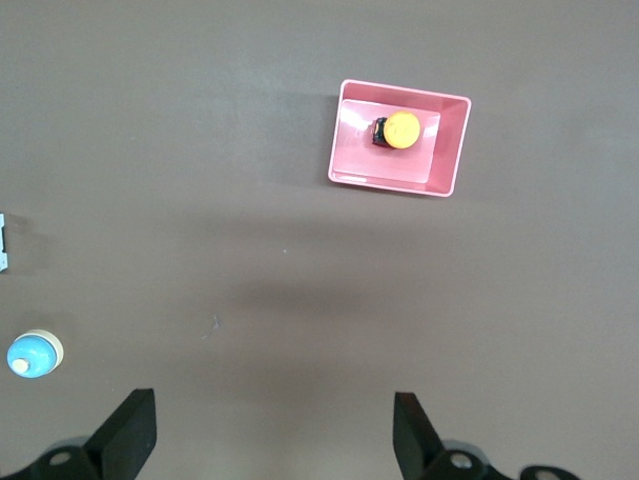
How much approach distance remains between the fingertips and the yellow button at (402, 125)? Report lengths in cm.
About 28.7 centimetres along the axis.
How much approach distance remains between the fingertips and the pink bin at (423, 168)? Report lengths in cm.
About 37.9 centimetres along the axis.
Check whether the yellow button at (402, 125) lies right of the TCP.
yes
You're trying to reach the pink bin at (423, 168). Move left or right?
Hmm, right.
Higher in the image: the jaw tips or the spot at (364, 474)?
The jaw tips are higher in the image.
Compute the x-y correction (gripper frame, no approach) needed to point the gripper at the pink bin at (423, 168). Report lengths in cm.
Shift 16.7 centimetres to the right and 12.7 centimetres up.
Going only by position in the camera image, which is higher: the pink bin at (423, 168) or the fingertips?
In the camera image, the pink bin at (423, 168) appears higher than the fingertips.
